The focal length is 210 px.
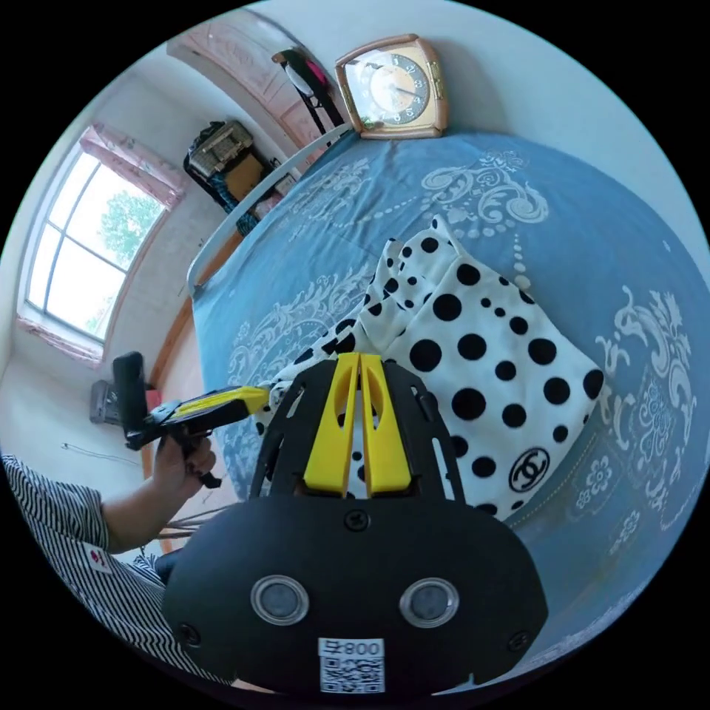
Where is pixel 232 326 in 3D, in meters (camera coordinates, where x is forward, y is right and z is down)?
(0.489, -0.335, -0.094)

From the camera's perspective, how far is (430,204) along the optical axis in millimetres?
318

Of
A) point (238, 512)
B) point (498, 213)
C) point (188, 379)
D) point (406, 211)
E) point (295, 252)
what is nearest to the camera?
point (238, 512)

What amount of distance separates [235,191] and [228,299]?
2064 millimetres

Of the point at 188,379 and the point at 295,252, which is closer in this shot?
the point at 295,252

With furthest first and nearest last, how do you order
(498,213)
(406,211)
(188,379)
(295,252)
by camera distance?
1. (188,379)
2. (295,252)
3. (406,211)
4. (498,213)

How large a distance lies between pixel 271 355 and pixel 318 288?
155 millimetres

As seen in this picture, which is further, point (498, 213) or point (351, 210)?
point (351, 210)

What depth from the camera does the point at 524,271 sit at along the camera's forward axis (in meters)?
0.213

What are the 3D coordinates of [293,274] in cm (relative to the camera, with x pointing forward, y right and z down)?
(42.9, -14.4, -19.5)

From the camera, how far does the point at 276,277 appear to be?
1.506 feet

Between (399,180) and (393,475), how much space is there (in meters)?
0.577

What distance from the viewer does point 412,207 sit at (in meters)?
0.336

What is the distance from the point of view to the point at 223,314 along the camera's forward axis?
21.07 inches

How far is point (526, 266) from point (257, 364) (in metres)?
0.494

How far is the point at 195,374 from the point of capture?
6.969 ft

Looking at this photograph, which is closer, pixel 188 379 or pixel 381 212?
pixel 381 212

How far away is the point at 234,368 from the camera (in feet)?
1.405

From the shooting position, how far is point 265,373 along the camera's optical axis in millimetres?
371

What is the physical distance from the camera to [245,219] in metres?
1.866

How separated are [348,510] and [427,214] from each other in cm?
43.0

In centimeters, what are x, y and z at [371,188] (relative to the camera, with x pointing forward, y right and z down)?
(41.2, 3.3, -43.4)

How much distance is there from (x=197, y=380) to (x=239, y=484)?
242.9 cm
